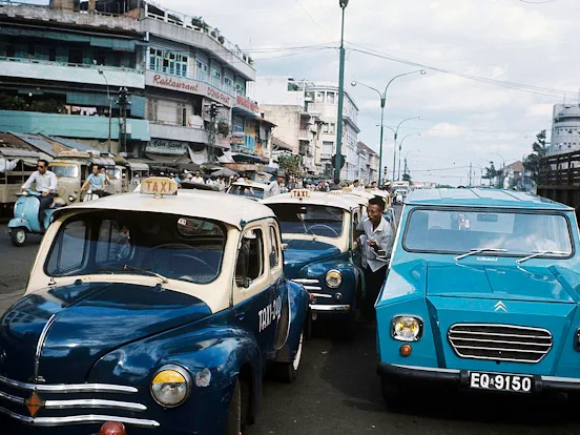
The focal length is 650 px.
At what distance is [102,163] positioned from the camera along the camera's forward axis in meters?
23.4

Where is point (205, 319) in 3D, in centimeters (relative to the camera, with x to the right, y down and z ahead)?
(-51, 62, 393)

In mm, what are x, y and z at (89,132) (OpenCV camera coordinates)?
(-14193, -6002, 46361)

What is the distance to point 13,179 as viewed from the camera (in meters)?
21.0

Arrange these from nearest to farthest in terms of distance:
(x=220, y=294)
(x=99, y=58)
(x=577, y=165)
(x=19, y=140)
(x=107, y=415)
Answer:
(x=107, y=415) < (x=220, y=294) < (x=577, y=165) < (x=19, y=140) < (x=99, y=58)

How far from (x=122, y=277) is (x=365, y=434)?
6.78ft

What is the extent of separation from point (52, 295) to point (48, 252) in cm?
54

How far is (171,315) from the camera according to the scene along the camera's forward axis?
375cm

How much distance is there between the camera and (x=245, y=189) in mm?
19249

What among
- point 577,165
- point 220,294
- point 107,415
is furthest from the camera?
point 577,165

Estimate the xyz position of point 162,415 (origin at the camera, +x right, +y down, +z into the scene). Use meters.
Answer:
(-0.63, 0.98, 3.23)

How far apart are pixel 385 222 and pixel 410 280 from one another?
3258 millimetres

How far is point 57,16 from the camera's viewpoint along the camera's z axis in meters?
47.6

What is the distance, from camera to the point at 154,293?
13.2ft

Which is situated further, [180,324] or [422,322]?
[422,322]

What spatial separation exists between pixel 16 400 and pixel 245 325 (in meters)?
1.59

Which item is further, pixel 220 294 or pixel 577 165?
pixel 577 165

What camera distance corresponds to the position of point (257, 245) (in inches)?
195

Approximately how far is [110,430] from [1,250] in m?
12.1

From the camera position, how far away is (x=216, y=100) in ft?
179

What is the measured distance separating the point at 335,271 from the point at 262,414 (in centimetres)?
250

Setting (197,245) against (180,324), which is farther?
(197,245)

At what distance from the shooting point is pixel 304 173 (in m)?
74.9
